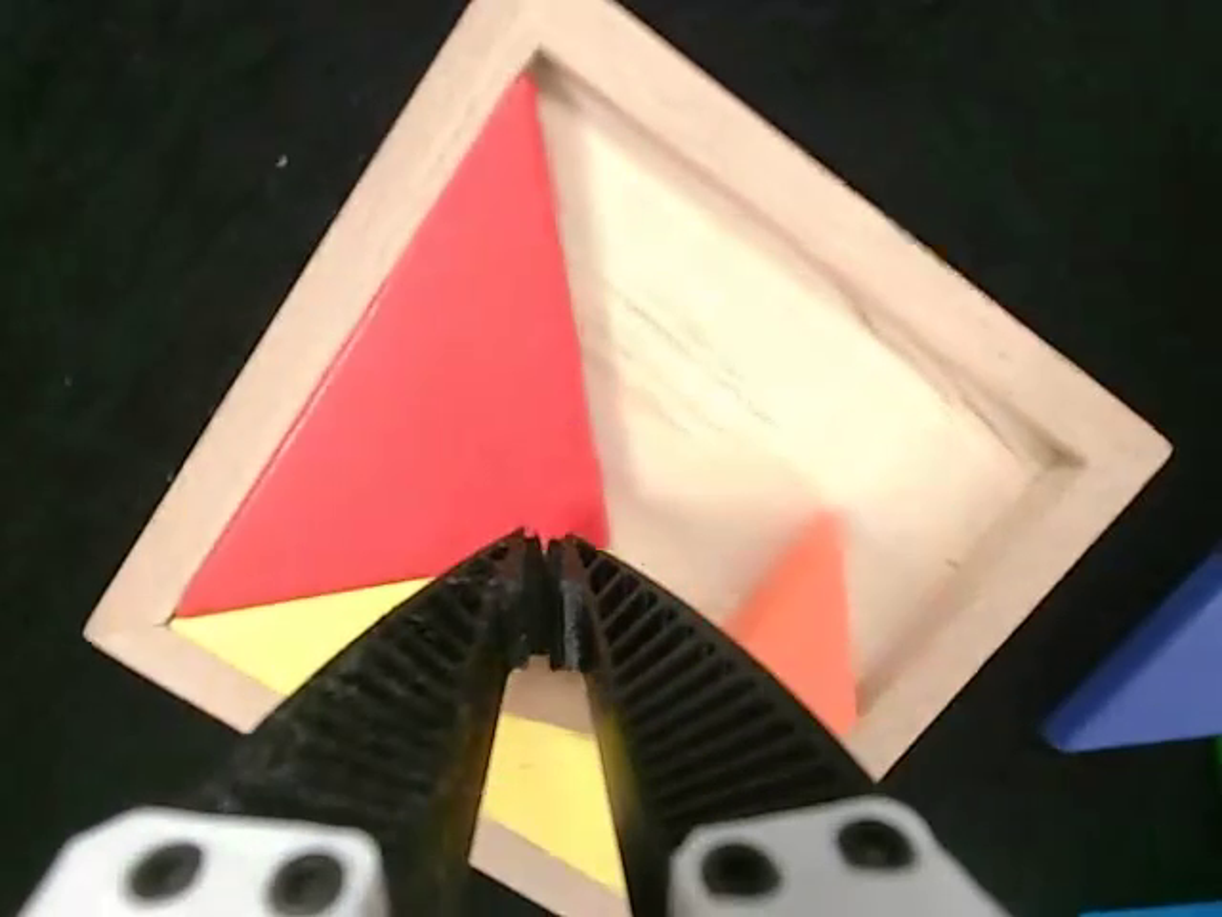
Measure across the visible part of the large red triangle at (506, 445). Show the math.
Physical size ≈ 4.5 cm
Endpoints: (348, 343), (601, 507)
Apparent size = √((601 − 348)² + (507 − 343)²) = 302 px
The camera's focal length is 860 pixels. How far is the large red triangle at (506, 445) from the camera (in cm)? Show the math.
Depth = focal length × physical size / apparent size = 860 × 4.5 / 302 = 12.8 cm
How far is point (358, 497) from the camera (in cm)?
13.0
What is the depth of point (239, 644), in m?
0.136
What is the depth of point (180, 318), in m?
0.130
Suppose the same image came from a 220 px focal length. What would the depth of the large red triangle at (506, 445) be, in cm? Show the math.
Depth = focal length × physical size / apparent size = 220 × 4.5 / 302 = 3.3 cm
